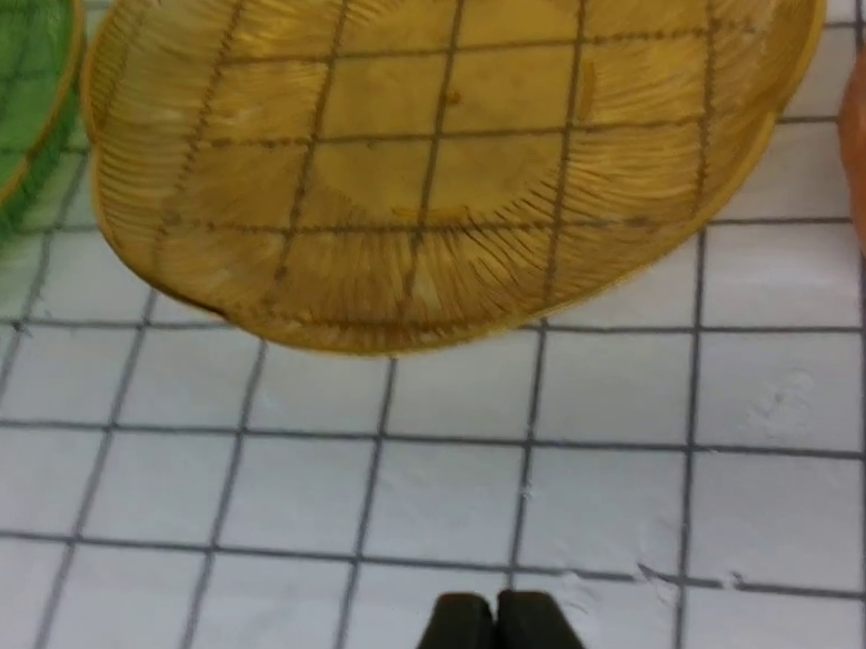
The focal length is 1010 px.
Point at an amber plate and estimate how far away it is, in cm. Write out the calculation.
Location: (367, 233)
Edge pixels: (91, 171), (749, 171)
Size in pixels = 749 - 91 = 658 px
True size: about 22.2 cm
Depth = focal length * true size / size in pixels = 1010 * 22.2 / 658 = 34.1 cm
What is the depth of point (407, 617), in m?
0.297
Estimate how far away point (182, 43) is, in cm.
39.9
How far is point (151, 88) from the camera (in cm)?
38.9
